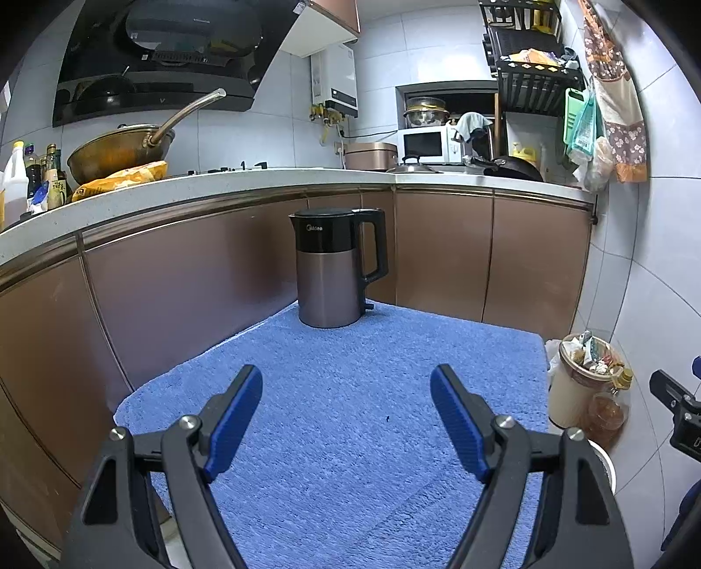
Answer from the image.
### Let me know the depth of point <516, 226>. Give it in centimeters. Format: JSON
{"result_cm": 91.4}

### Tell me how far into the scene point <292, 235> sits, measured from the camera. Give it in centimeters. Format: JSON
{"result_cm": 66.2}

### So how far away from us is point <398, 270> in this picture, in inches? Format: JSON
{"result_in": 50.7}

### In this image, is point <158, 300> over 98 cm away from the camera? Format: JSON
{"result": false}

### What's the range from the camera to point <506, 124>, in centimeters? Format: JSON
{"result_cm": 114.2}

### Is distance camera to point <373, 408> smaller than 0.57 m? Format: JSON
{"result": true}

